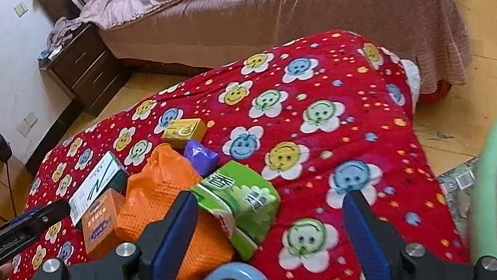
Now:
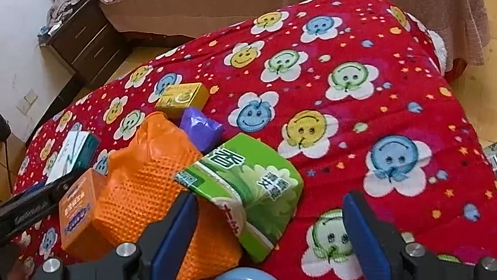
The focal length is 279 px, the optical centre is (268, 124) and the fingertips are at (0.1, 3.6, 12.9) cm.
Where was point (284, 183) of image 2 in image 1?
[264, 199]
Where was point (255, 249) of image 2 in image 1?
[243, 249]
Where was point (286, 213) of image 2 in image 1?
[266, 222]
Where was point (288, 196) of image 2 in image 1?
[267, 209]
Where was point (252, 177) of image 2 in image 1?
[239, 195]
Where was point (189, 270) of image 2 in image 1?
[193, 264]
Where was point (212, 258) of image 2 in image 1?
[210, 254]
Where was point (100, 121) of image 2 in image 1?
[111, 148]
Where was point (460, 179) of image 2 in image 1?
[404, 193]
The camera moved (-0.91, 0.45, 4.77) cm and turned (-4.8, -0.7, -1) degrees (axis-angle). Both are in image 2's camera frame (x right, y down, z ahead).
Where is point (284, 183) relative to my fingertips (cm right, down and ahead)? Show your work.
Match in image 1: (264, 199)
Lens distortion: small
Without the rotation = (264, 199) rotated by (4.8, 0.7, 1) degrees = (266, 174)
Shift in x = 266 - 284 = -18 px
Pixels from centre = 266 - 268 = -2 px
Depth = (focal length * move right - pixels from centre * move ahead) / shift = (279 * (-0.91) - (-2) * 4.77) / (-18) = (-253.89 - (-9.54)) / (-18) = -244.35 / (-18) = 13.6 cm
Right of the camera = (x - centre x) * depth / focal length = (284 - 268) * 13.6 / 279 = 0.8 cm
Down from the camera = (y - centre y) * depth / focal length = (183 - 124) * 13.6 / 279 = 2.9 cm
Offset = (right, down, depth) - fingertips = (0.8, 2.9, 13.6) - (0.1, 3.6, 12.9) = (0.7, -0.7, 0.7) cm
Between the fingers? maybe
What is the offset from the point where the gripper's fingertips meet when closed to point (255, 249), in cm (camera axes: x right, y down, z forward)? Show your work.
Match in image 1: (243, 249)
Lens distortion: too large to triangulate
Depth ~ 13.1 cm
Right of the camera ~ -0.7 cm
Down from the camera ~ 6.4 cm
Offset = (right, down, depth) - fingertips = (-0.7, 6.4, 13.1) - (0.1, 3.6, 12.9) = (-0.8, 2.8, 0.2) cm
Between the fingers? no
